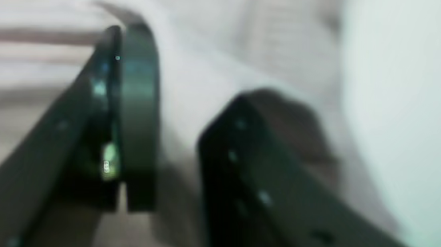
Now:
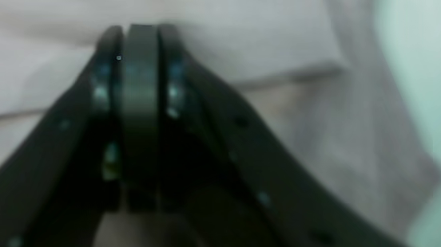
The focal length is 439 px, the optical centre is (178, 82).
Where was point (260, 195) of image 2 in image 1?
on the gripper
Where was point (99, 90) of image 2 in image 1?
on the gripper
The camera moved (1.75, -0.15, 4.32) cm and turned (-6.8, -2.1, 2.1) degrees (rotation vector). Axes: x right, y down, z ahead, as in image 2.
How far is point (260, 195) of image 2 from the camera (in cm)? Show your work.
Same point in image 1: it moves with the camera, so can't triangulate
Estimated depth ≈ 6.5 cm
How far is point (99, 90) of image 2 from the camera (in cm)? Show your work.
Same point in image 1: it moves with the camera, so can't triangulate
Estimated depth ≈ 9.3 cm
